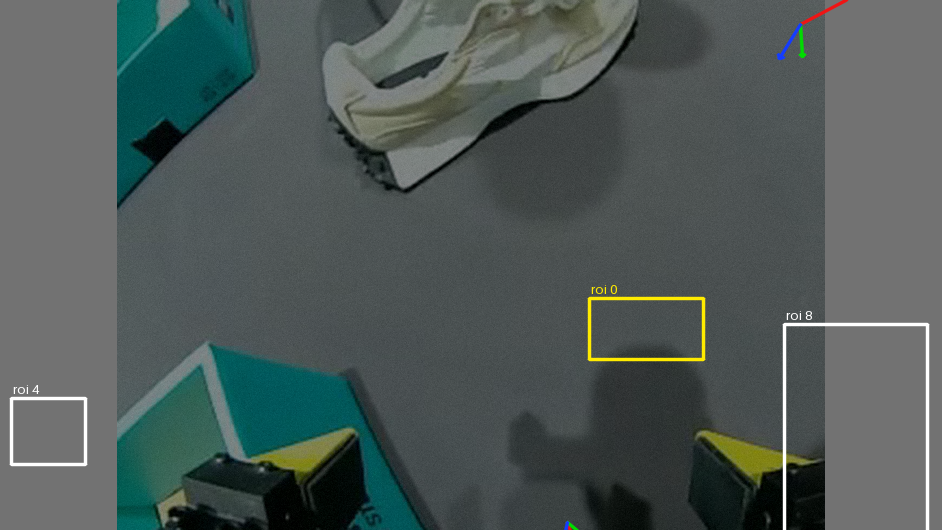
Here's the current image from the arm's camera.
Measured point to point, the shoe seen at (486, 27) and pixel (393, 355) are 23.8 cm apart.
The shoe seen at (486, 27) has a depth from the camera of 28.2 cm.
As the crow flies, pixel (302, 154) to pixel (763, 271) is 40.9 cm.
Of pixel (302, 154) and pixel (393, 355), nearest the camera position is pixel (393, 355).
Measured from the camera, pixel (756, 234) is 27.8 cm away.
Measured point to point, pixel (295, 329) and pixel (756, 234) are 36.1 cm apart.
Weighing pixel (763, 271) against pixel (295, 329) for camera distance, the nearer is pixel (763, 271).
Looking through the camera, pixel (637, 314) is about 28.6 cm away.
